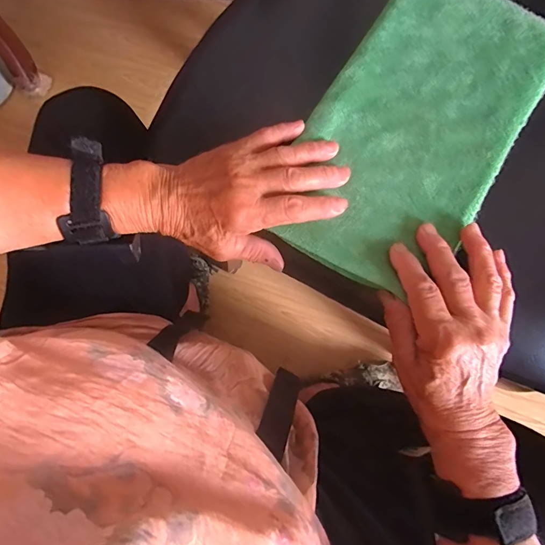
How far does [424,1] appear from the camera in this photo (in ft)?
1.190

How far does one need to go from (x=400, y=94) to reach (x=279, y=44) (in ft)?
0.517

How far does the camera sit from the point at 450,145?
333 mm

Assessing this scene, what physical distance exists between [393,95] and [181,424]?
12.63 inches

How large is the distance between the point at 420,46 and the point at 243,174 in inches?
8.48

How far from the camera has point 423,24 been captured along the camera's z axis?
0.360 metres

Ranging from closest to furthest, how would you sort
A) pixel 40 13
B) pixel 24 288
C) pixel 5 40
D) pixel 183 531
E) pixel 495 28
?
1. pixel 183 531
2. pixel 495 28
3. pixel 24 288
4. pixel 5 40
5. pixel 40 13

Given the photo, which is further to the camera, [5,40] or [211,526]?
[5,40]

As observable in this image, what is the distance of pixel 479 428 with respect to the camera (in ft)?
0.910

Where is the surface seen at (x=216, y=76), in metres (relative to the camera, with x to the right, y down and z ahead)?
(-0.058, -0.203, 0.394)

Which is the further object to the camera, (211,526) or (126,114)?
(126,114)

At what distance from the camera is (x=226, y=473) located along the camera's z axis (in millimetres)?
243

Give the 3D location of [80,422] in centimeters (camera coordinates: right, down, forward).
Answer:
(-10.3, 8.0, 20.6)

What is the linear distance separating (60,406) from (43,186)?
0.515 feet

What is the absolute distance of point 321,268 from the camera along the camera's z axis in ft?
1.153

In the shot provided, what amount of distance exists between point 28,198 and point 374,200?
0.264 meters

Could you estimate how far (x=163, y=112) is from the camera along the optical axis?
383 millimetres

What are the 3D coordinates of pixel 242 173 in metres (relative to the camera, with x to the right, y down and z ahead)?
(-0.024, -0.077, 0.298)

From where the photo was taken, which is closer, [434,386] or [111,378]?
[111,378]

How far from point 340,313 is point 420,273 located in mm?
533

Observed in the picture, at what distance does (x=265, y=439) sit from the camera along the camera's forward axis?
35.2 cm

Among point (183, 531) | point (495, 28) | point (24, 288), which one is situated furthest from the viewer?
point (24, 288)

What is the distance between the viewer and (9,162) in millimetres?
268
